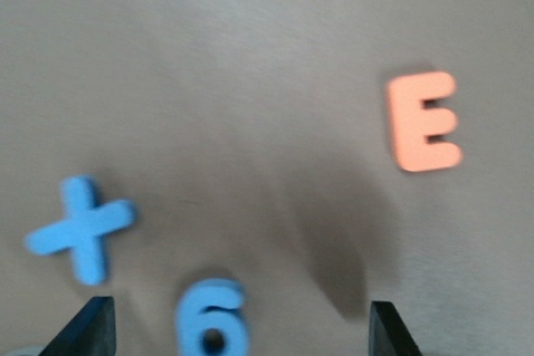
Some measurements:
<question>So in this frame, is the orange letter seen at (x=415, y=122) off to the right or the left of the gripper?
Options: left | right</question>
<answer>right</answer>
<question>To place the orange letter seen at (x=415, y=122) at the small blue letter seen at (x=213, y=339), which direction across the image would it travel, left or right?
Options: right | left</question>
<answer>left</answer>
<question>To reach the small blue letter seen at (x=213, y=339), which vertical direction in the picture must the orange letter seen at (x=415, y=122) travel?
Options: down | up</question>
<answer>down</answer>
